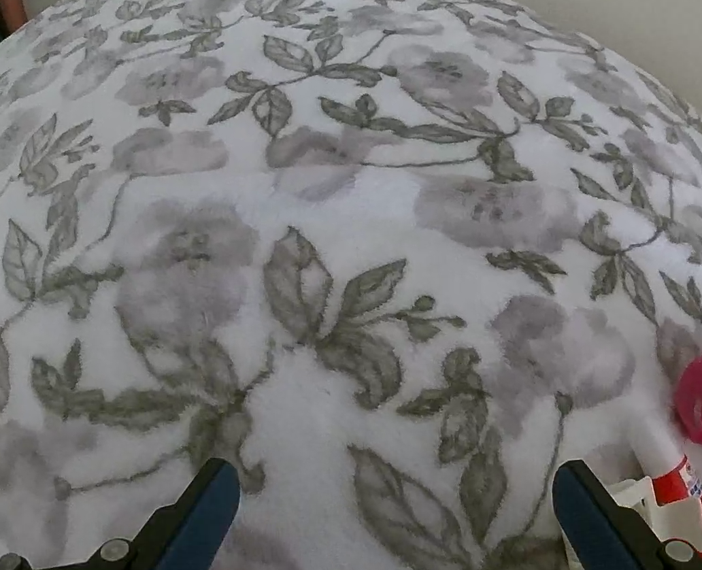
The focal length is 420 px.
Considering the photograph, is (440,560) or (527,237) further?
(527,237)

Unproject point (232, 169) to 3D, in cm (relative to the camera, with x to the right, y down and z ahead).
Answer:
(-5.5, -5.5, 18.5)

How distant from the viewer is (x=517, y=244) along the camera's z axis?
0.171 m

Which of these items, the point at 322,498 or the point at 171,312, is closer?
the point at 322,498

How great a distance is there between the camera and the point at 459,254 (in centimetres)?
16.7

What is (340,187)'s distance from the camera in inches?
6.74

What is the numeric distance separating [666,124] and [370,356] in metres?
0.300

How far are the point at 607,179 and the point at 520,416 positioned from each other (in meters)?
0.151

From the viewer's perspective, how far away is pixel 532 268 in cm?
16.6

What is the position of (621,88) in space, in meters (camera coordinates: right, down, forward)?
(0.205, -0.167, 0.255)

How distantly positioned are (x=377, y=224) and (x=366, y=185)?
0.057ft

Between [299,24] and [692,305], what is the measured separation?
0.304m

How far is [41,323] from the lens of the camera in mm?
145

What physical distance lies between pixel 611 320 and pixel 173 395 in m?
0.181

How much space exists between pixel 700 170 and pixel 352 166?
0.262 metres

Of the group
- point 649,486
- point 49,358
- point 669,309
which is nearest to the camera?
point 649,486

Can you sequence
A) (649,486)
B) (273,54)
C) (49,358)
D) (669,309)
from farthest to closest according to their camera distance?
(273,54)
(669,309)
(49,358)
(649,486)

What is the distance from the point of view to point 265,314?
5.93 inches

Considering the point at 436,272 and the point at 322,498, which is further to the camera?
the point at 436,272

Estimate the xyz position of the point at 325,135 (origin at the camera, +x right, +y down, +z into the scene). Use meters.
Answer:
(-0.014, -0.074, 0.197)

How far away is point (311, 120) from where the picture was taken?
0.203m

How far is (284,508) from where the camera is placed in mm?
120

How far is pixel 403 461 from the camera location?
12.9 centimetres
